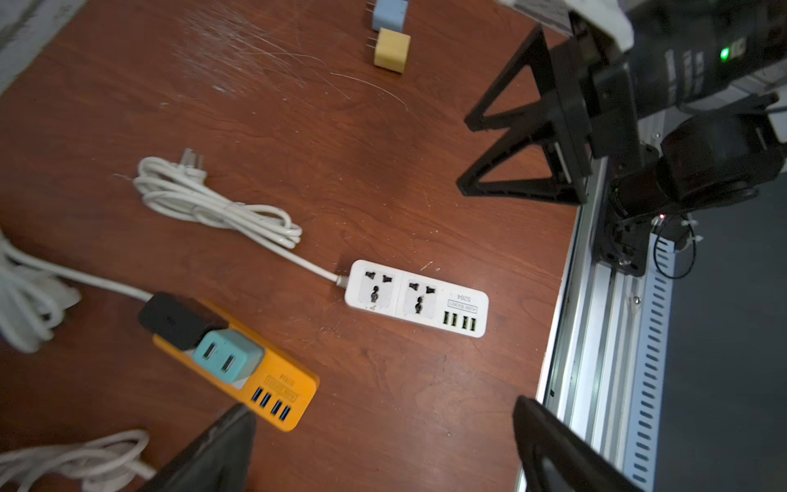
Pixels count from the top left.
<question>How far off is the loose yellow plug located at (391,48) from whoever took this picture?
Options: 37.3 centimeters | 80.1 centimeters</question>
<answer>37.3 centimeters</answer>
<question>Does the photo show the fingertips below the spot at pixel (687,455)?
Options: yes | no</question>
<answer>no</answer>
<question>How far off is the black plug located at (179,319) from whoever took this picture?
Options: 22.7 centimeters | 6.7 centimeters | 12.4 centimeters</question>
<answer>22.7 centimeters</answer>
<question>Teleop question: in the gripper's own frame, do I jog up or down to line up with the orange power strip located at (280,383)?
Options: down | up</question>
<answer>down</answer>
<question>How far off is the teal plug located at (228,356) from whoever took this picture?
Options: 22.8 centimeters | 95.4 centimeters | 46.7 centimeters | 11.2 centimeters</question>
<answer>22.8 centimeters</answer>
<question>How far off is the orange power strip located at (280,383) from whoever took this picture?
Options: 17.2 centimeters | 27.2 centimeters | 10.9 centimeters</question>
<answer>27.2 centimeters</answer>
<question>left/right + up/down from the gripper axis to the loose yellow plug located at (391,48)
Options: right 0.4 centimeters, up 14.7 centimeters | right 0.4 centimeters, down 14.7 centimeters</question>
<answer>right 0.4 centimeters, up 14.7 centimeters</answer>
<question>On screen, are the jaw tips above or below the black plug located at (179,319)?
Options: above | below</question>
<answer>below</answer>
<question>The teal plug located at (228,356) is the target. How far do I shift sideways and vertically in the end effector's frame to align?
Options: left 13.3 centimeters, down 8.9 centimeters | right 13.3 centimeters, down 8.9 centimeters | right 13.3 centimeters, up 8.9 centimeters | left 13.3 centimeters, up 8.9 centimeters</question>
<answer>left 13.3 centimeters, down 8.9 centimeters</answer>
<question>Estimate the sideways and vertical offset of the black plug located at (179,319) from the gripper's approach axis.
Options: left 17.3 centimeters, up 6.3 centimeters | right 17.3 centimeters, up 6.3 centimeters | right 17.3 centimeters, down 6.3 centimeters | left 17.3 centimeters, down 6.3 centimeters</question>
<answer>left 17.3 centimeters, down 6.3 centimeters</answer>
